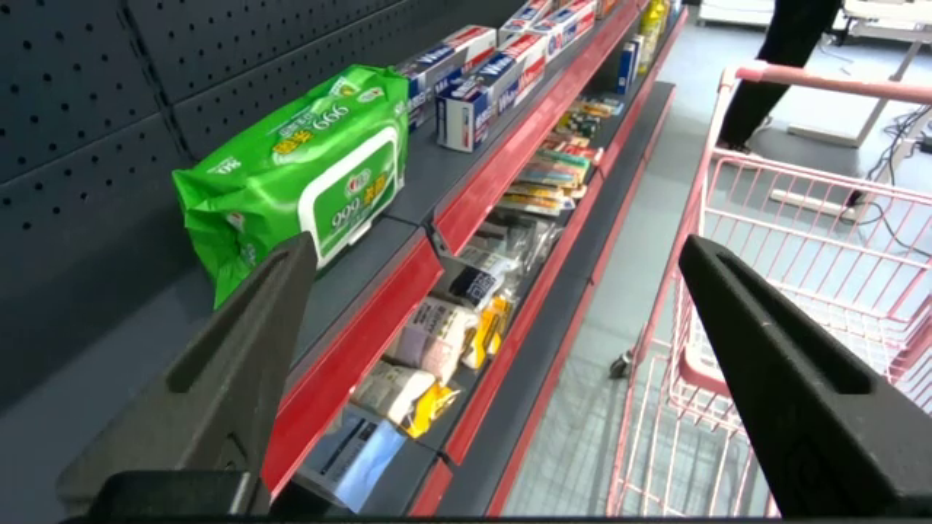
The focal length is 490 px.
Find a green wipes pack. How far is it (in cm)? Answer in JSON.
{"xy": [306, 175], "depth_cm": 31.7}
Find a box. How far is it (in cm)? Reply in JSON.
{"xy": [481, 95], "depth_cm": 48.9}
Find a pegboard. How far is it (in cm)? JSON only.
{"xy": [76, 93], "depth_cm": 45.2}
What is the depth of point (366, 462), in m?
0.66
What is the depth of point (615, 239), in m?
1.68
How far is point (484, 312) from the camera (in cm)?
81.9
